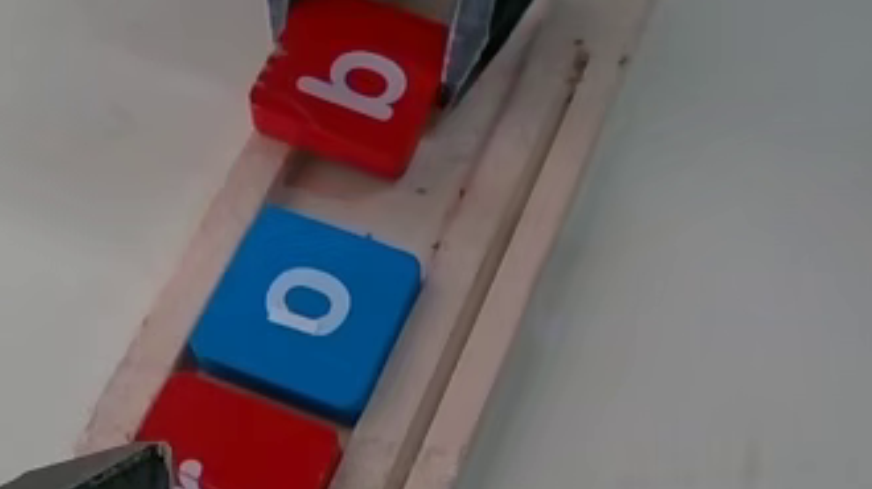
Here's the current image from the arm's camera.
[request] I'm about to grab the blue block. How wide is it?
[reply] 3.1 cm
